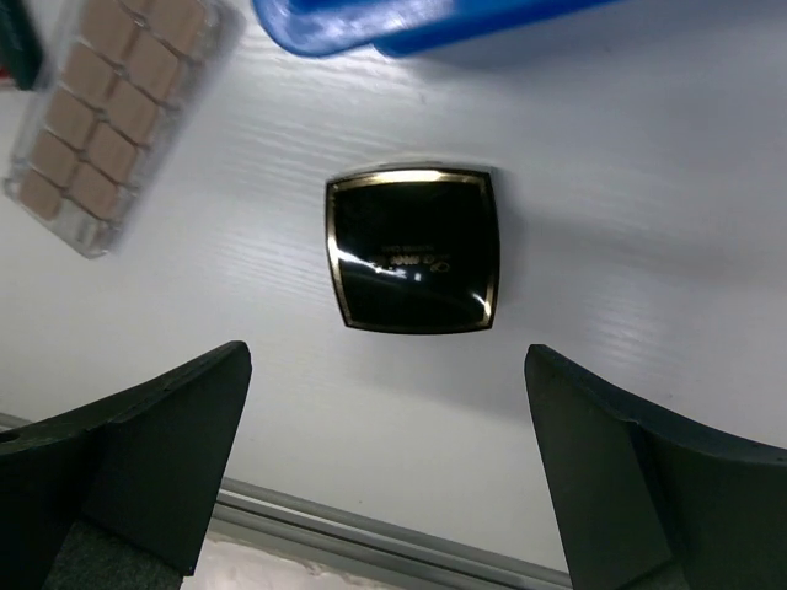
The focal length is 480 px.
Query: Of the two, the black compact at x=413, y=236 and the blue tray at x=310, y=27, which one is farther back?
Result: The black compact.
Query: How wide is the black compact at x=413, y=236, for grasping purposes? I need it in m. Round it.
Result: Approximately 0.06 m.
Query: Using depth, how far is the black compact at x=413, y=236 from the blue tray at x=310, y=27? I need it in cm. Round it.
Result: Approximately 9 cm.
